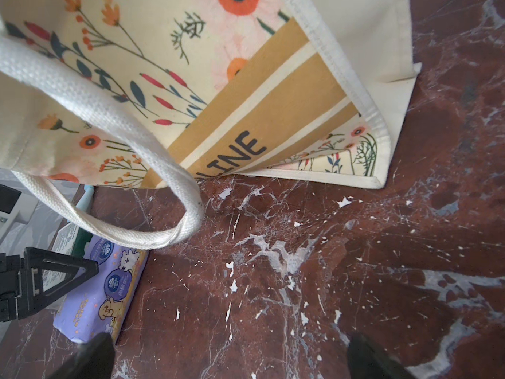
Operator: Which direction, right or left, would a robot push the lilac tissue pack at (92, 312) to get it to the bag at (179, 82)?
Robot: Right.
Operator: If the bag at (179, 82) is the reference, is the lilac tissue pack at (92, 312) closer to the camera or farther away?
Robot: Farther.
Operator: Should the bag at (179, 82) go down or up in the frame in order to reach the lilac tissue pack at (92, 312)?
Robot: Down.
